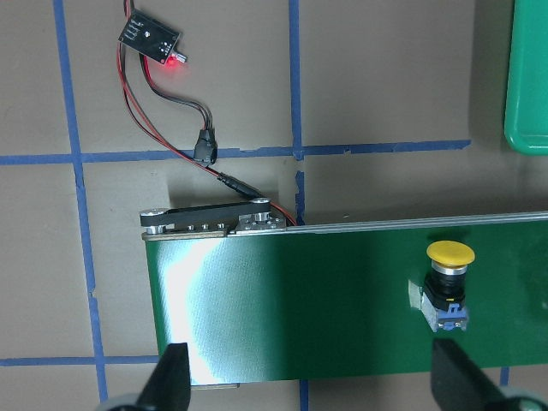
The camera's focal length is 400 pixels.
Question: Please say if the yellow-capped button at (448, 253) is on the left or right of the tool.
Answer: Right

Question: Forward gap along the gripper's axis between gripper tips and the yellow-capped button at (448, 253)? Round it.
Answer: About 8 inches

